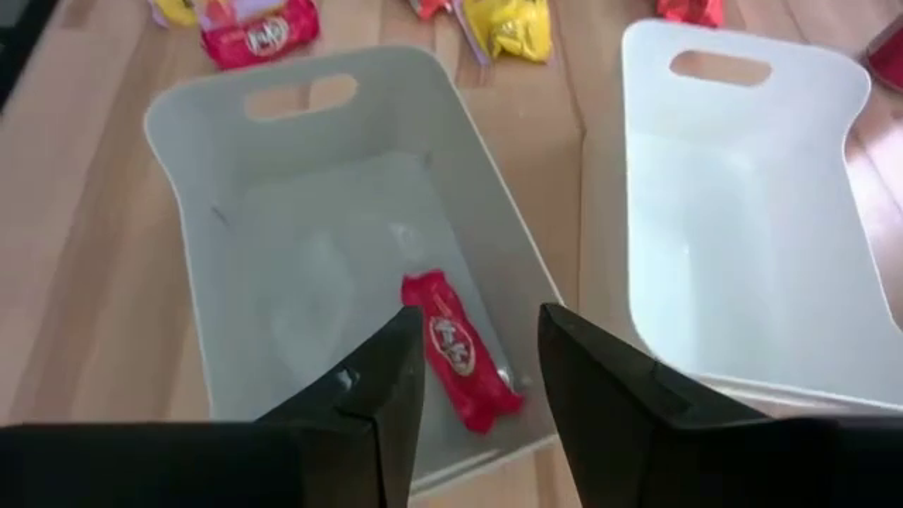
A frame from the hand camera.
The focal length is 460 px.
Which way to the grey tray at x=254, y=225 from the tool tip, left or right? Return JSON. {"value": "left"}
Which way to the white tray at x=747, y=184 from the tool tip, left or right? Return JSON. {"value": "right"}
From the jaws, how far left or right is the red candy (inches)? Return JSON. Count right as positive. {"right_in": -0.3}
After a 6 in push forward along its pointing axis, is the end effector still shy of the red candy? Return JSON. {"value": false}
